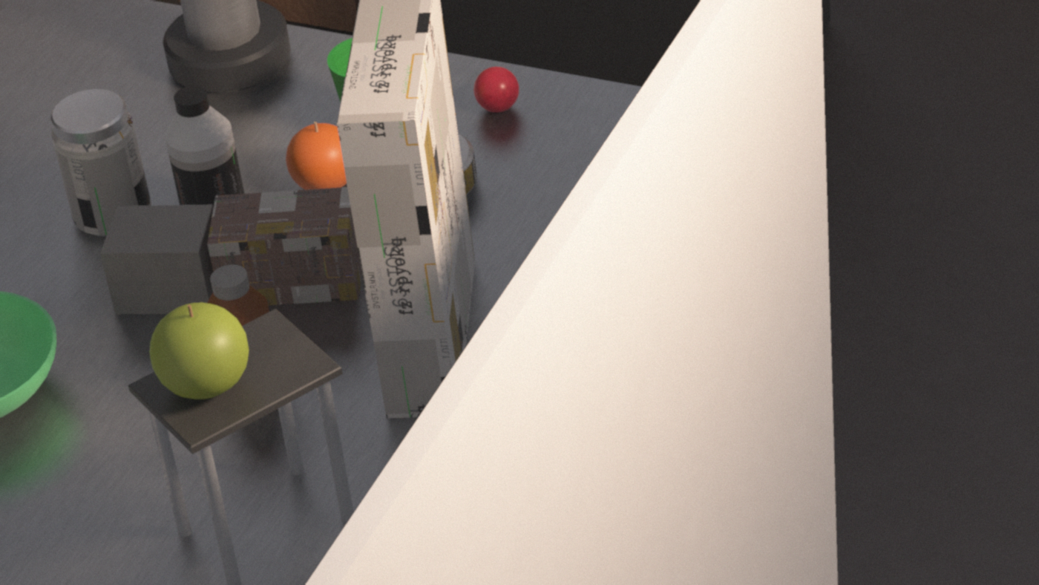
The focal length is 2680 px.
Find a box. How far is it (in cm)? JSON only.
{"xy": [289, 243], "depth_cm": 228.7}
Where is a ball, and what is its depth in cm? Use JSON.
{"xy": [496, 89], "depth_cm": 249.5}
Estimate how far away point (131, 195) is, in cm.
241.0
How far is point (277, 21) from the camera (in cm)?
261.7
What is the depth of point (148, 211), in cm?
233.8
